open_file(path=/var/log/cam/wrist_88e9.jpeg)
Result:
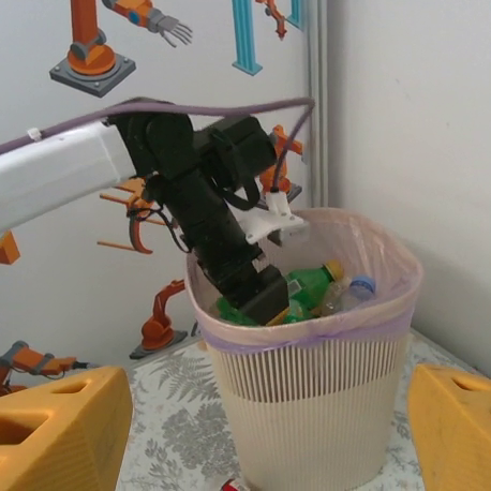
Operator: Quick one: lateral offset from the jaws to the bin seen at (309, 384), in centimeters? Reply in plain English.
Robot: 4.1 centimeters right, approximately.
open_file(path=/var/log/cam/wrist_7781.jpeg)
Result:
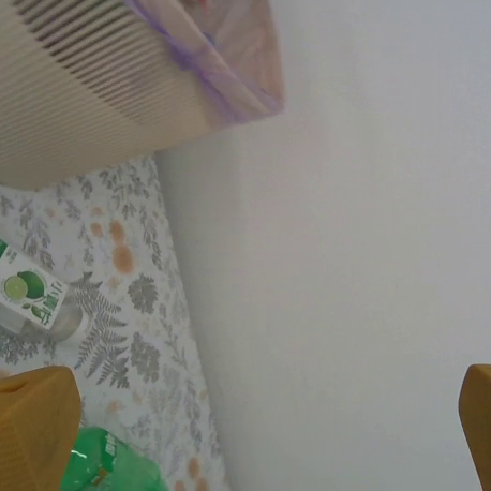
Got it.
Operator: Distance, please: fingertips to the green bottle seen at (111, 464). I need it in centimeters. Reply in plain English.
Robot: Around 40.7 centimeters, I'd say.
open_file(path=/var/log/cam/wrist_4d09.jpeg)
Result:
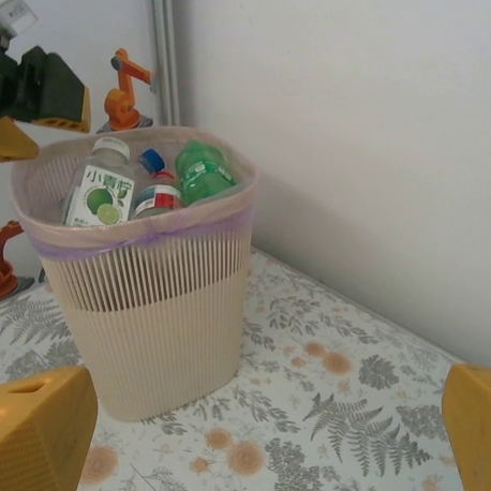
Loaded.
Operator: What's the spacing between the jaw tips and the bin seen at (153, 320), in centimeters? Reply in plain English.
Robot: 37.4 centimeters, roughly.
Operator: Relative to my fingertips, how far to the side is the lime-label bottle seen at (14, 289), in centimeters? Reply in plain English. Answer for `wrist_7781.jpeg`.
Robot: Just about 23.4 centimeters left.
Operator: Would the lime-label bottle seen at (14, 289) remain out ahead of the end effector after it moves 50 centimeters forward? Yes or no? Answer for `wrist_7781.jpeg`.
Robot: No.
